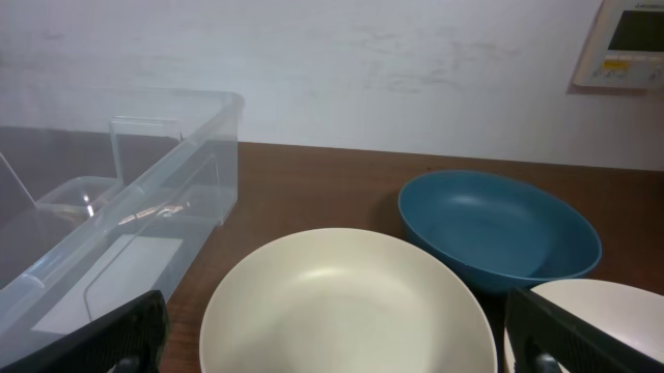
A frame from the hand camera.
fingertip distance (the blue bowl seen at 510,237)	381 millimetres
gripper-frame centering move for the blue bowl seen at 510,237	218 millimetres to the right and 155 millimetres down
